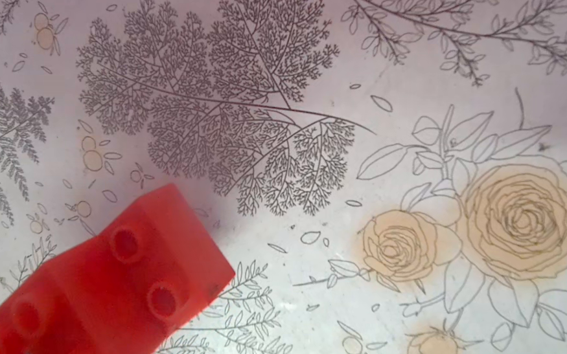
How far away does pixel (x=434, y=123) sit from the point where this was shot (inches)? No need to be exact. 6 inches.
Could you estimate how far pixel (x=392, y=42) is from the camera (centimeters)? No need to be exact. 16 centimeters.
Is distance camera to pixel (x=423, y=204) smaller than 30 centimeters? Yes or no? Yes.
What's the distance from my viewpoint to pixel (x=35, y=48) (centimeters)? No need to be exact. 20 centimeters.
